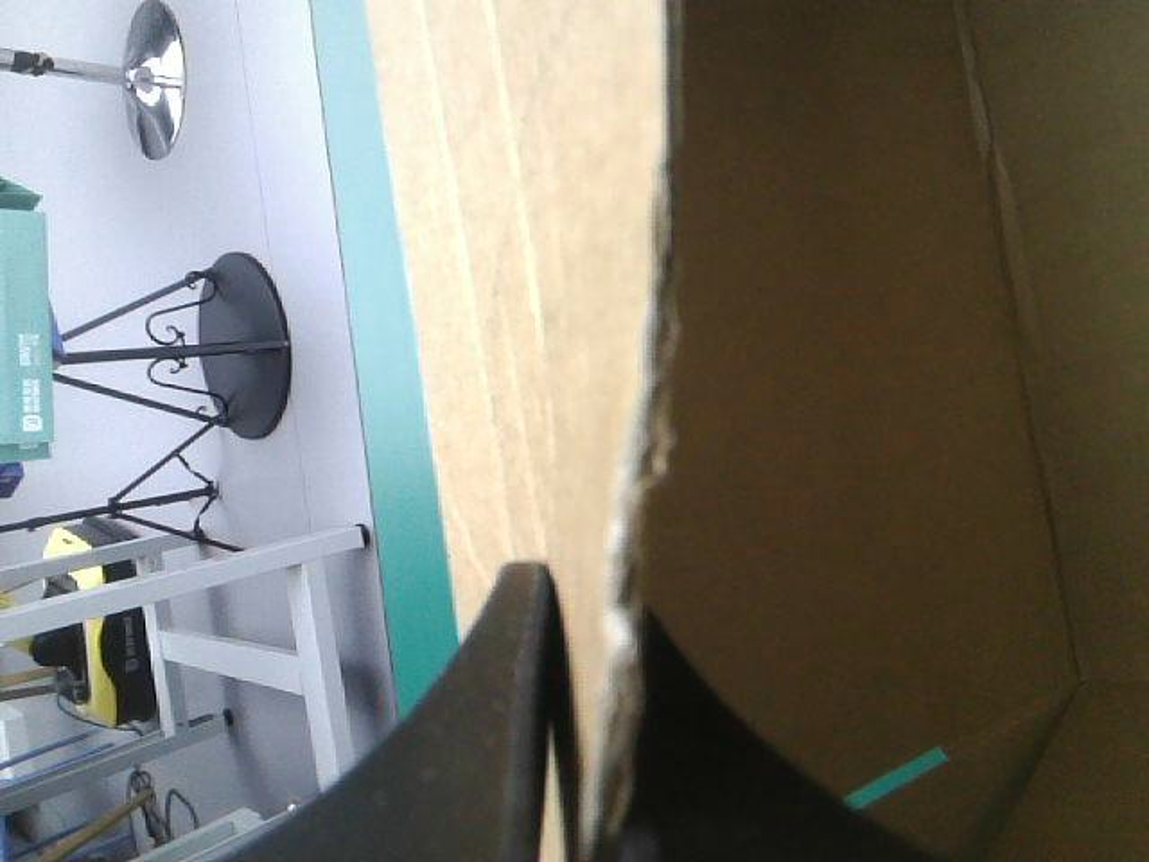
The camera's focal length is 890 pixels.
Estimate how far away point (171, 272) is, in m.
2.145
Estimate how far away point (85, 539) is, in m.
2.232
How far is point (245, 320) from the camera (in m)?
1.919
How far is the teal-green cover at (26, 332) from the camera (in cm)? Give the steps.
Physical size: about 45.6 cm
Endpoints: (26, 191), (26, 460)
Size in the image = 460 - 191 = 269 px
Depth = focal length * physical size / size in the image = 890 * 45.6 / 269 = 150.9 cm
